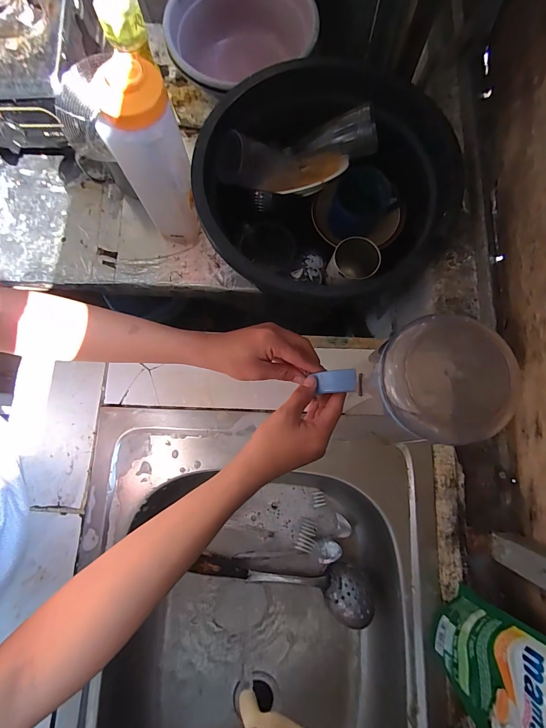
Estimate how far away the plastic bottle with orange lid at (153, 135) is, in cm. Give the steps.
Edges: (115, 50), (179, 243)
True size ≈ 34.6 cm
Size in the image = √((179 − 115)² + (243 − 50)²) = 203 px
Focal length ≈ 330 px
Distance = focal length × true size / size in the image = 330 × 34.6 / 203 = 56.2 cm
